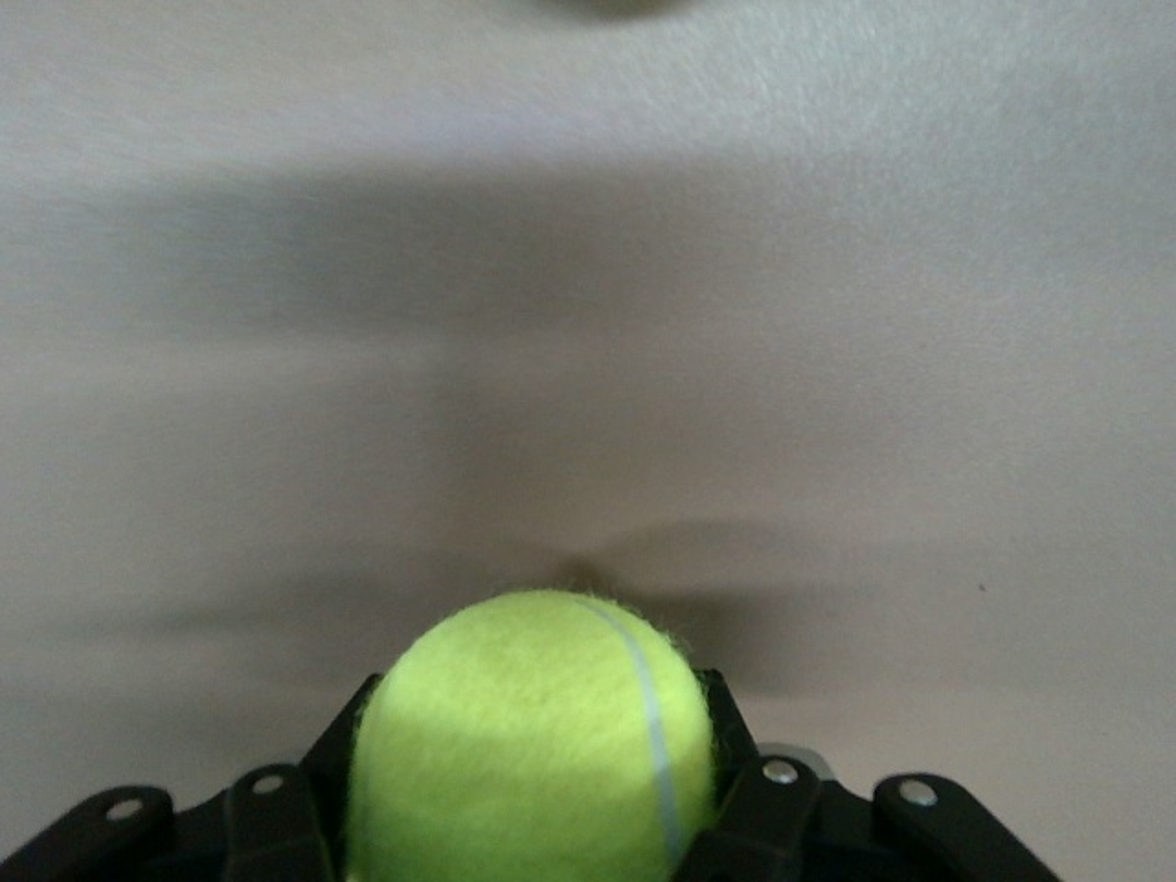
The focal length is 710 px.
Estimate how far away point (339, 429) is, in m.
0.15
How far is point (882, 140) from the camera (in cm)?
12.1
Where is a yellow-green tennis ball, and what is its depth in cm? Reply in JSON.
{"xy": [533, 743], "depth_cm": 10.9}
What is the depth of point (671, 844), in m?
0.11
